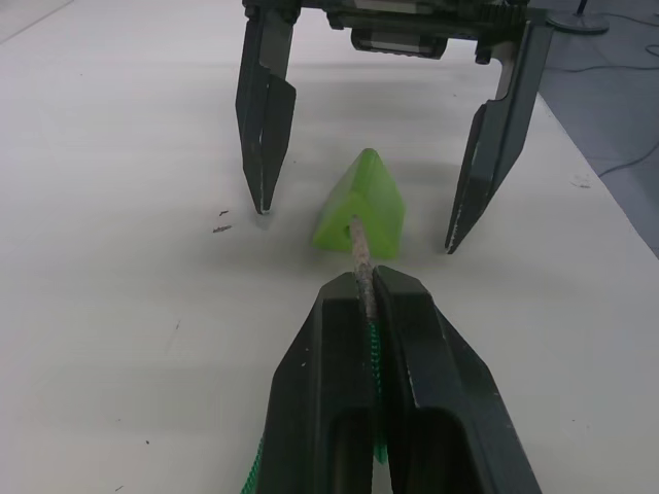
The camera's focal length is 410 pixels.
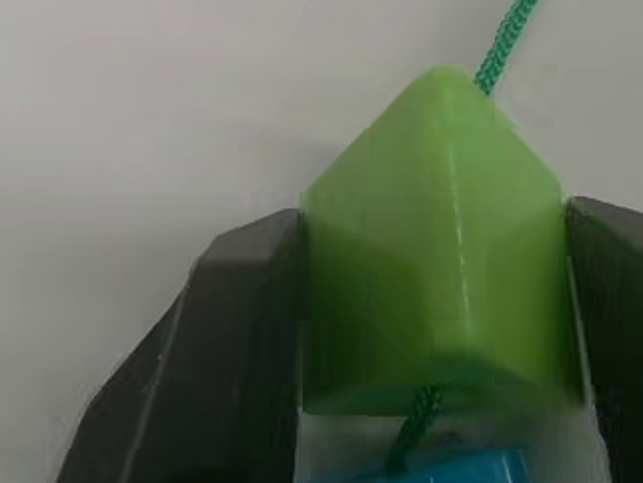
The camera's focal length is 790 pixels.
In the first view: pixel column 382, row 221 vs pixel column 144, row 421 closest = pixel column 144, row 421
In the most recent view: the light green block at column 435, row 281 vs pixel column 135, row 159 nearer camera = light green block at column 435, row 281
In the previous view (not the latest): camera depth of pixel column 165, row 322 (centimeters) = 13
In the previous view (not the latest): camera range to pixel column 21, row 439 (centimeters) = 11
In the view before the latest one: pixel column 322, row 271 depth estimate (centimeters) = 14
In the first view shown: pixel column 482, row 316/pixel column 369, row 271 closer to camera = pixel column 369, row 271
